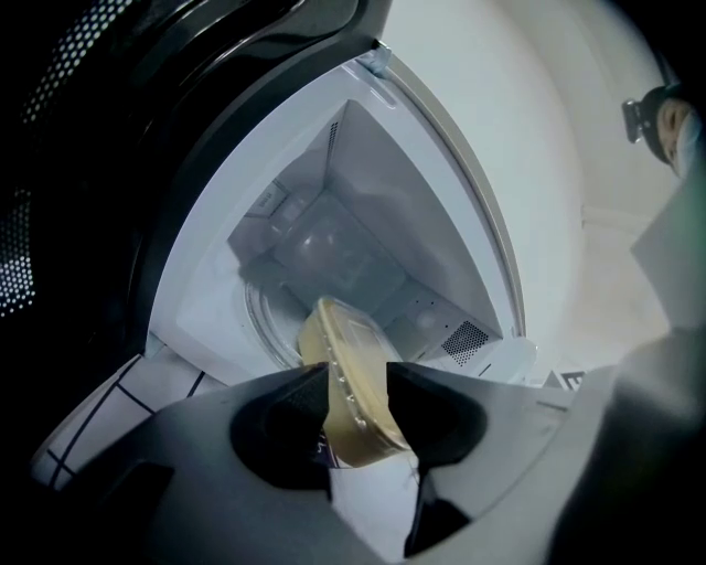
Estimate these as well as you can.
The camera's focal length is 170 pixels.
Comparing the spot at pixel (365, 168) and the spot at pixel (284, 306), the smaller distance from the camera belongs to the spot at pixel (365, 168).
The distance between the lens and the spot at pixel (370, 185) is 15.7 cm.
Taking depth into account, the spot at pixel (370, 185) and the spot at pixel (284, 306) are 17.8 cm apart.
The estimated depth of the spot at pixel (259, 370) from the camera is 11.3 cm.
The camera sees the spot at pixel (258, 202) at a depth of 16.4 cm.
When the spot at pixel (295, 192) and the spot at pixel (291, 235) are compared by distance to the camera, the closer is the spot at pixel (295, 192).
